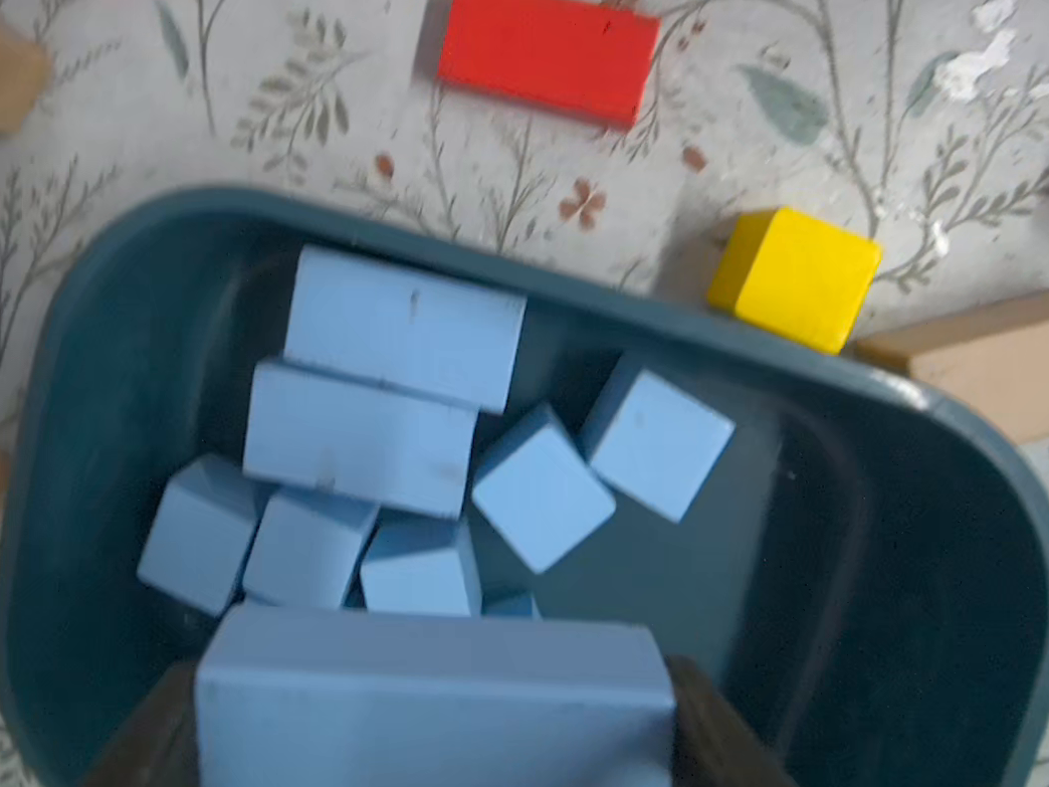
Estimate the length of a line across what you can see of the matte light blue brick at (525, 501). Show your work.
Actual size: about 3.1 cm
Edge pixels: (494, 527), (580, 457)
Size in pixels = sqrt((580 - 494)^2 + (527 - 457)^2) = 111 px
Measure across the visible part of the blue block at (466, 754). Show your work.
Actual size: about 5.5 cm
Edge pixels: (198, 741), (670, 765)
Size in pixels = sqrt((670 - 198)^2 + (765 - 741)^2) = 473 px
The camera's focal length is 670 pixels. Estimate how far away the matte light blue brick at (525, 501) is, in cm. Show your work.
Distance = focal length * actual size / size in pixels = 670 * 3.1 / 111 = 18.7 cm
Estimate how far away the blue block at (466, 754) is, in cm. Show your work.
Distance = focal length * actual size / size in pixels = 670 * 5.5 / 473 = 7.8 cm
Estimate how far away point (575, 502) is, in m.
0.192
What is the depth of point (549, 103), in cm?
19.6
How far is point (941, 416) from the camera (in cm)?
14.9
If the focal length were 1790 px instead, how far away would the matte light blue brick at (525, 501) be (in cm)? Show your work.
Distance = focal length * actual size / size in pixels = 1790 * 3.1 / 111 = 50.0 cm
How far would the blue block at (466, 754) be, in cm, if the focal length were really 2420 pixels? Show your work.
Distance = focal length * actual size / size in pixels = 2420 * 5.5 / 473 = 28.1 cm
